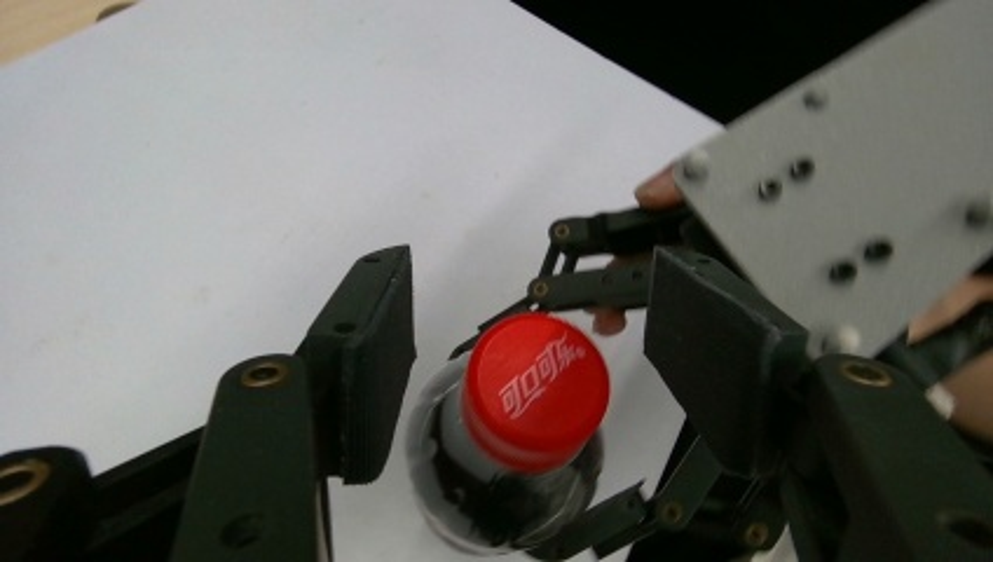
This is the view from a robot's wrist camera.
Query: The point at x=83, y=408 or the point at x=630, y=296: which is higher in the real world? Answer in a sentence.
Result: It's the point at x=630, y=296.
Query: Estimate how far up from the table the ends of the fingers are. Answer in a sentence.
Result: The drop is 19.5 cm.
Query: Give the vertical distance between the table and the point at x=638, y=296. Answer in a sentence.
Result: Its height is 14.9 cm.
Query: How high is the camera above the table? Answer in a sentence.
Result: It's 29.0 cm up.
